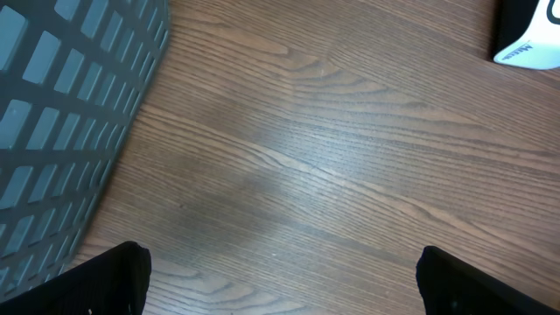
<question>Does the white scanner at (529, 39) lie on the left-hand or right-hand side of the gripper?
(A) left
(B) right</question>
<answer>B</answer>
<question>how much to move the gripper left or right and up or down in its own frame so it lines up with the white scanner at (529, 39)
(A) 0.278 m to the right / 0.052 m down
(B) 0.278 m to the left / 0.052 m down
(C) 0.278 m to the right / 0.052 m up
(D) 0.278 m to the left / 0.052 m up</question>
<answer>C</answer>
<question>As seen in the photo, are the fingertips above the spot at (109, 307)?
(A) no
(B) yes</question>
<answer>B</answer>
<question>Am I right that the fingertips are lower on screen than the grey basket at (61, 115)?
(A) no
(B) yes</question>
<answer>B</answer>
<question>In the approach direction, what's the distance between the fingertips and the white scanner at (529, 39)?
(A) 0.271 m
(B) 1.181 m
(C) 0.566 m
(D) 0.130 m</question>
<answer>A</answer>
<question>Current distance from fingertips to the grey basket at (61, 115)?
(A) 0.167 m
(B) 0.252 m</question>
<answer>A</answer>
